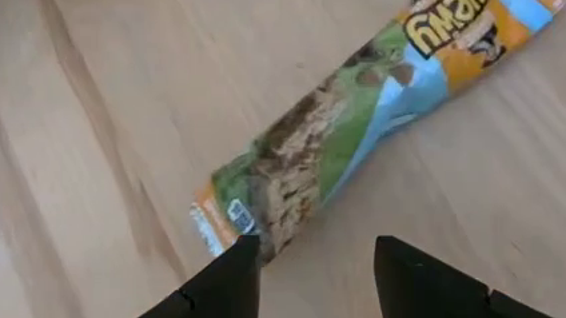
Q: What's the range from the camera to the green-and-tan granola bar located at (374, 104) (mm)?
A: Approx. 121 millimeters
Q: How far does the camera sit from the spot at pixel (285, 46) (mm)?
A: Approx. 156 millimeters
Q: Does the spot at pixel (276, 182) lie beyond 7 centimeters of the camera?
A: Yes
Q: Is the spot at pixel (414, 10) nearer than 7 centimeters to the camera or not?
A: No
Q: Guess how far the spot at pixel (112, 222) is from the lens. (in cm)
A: Approx. 16.7 centimeters
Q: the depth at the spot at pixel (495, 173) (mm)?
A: Approx. 136 millimeters
